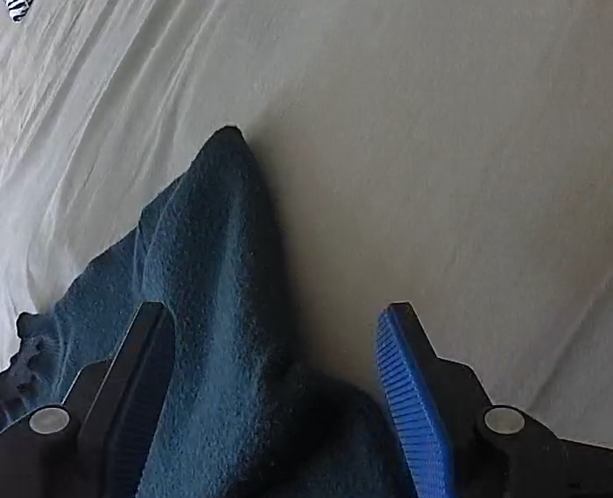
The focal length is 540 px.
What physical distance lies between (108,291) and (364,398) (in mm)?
189

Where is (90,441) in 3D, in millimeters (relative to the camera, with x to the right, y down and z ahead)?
(-31, 30, 73)

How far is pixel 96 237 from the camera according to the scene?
324 mm

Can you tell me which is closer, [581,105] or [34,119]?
[581,105]

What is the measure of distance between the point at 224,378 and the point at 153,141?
0.563ft

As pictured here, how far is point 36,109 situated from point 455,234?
2.067 ft

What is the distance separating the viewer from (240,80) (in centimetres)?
25.2

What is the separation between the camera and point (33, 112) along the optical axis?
2.029 feet

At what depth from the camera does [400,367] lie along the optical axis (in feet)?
0.329

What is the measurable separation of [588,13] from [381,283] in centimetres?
10.1

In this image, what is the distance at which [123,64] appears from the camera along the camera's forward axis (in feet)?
1.237

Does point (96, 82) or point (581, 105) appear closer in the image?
point (581, 105)

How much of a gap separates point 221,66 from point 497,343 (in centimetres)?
20.8

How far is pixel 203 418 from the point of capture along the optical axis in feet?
0.625

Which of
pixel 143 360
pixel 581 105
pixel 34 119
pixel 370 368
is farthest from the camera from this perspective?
pixel 34 119

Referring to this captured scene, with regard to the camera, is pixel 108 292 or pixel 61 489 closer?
pixel 61 489

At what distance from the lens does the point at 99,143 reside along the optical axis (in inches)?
14.40

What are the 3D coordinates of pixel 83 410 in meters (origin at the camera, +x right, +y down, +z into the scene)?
(-0.035, 0.027, 0.079)

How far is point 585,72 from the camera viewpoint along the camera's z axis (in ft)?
0.417

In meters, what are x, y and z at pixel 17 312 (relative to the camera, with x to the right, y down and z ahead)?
(-0.241, 0.060, 0.408)

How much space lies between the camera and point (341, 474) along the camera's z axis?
0.151m

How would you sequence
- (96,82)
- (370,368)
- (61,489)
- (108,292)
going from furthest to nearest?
(96,82) > (108,292) > (370,368) > (61,489)

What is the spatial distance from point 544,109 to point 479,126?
21 mm
